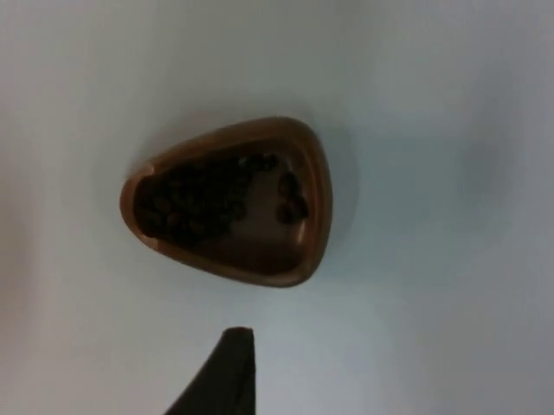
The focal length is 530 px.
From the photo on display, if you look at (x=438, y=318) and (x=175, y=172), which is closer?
(x=175, y=172)

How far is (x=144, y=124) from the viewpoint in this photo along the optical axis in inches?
10.07

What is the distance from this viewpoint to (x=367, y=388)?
0.271 metres

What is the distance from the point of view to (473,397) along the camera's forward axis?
27.1 centimetres

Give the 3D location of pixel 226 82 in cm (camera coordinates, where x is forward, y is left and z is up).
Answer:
(25.3, 2.4, 6.7)

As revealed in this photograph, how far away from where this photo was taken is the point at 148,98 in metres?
0.254

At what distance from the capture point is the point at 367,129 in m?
0.256

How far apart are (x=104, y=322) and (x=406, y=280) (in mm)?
153

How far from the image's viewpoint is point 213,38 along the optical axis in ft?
0.824

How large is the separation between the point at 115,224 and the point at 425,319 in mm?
162

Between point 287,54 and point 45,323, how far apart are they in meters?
0.180

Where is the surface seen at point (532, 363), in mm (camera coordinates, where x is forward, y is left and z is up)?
(269, -129, -71)

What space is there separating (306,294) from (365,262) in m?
0.034

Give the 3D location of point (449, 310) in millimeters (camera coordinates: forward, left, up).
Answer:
(266, -87, -44)

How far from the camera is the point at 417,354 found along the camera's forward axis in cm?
26.9

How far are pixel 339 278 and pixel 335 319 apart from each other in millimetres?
21

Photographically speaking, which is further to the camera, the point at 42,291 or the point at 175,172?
the point at 42,291

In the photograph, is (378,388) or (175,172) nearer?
(175,172)

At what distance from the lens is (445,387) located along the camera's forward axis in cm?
27.1

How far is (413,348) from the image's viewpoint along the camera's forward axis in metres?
0.269

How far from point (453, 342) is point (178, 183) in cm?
15.8
